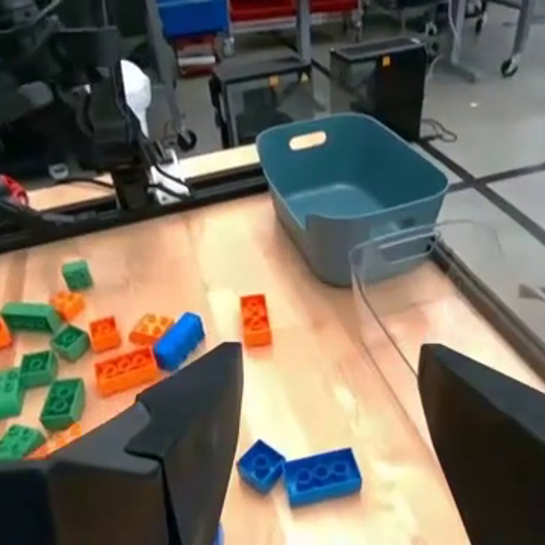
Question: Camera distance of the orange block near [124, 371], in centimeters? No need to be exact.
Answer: It's 52 centimeters away.

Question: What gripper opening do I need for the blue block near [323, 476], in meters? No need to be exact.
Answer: Around 0.04 meters across.

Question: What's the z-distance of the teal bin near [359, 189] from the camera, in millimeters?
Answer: It's 802 millimeters away.

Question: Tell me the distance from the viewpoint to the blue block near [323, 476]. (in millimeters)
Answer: I'd estimate 428 millimeters.

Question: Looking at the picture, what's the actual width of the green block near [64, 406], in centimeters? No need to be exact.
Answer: Close to 4 centimeters.

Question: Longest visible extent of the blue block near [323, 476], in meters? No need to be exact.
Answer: Looks like 0.06 meters.

